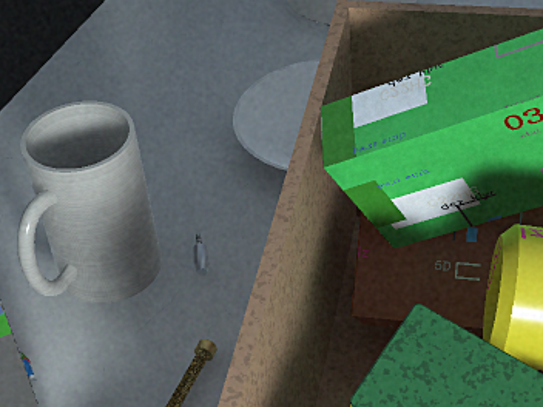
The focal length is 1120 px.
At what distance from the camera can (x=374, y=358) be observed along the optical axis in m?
0.676

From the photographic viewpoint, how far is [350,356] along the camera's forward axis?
0.678m

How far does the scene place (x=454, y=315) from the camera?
0.621 meters

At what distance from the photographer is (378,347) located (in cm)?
68.2

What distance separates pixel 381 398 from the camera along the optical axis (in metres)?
0.482

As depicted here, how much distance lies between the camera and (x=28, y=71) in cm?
108.7

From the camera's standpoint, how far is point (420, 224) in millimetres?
613

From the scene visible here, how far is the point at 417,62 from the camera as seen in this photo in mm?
676

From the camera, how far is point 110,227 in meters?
0.692
